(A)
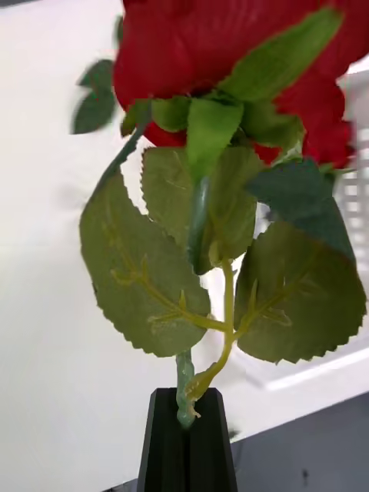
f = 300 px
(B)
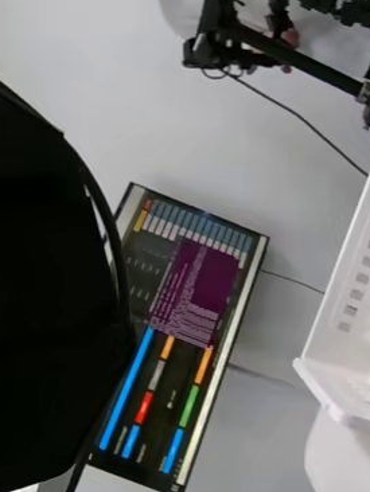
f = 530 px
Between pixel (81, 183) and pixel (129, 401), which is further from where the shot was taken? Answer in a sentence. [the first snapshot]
I'd go with pixel (129, 401).
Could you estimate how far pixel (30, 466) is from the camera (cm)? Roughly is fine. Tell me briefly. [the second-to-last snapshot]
Estimated at 49cm.
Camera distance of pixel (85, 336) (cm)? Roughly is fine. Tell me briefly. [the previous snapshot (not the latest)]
Maybe 46cm.
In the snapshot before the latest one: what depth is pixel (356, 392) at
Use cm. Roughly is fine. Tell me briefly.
Looks like 55cm.
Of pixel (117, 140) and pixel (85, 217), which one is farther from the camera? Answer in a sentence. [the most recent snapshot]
It's pixel (117, 140).
